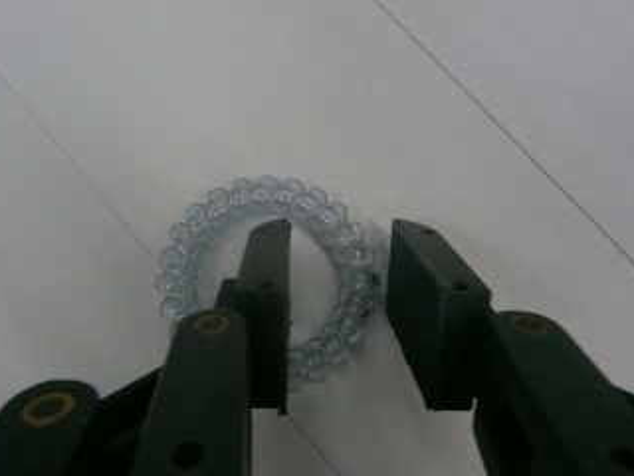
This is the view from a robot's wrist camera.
Prompt: The spot at x=466, y=389 vs the spot at x=228, y=185: is the first one farther from the camera?
Response: no

Prompt: What's the depth to the spot at x=595, y=127 (meters)? Leave out the unit.
Response: 0.118

Prompt: How far off is the spot at x=143, y=334 from whoever took this picture (meters)? Leave out the unit.
Response: 0.110

Prompt: does the camera sit more than 0.05 m from the spot at x=518, y=199
Response: yes

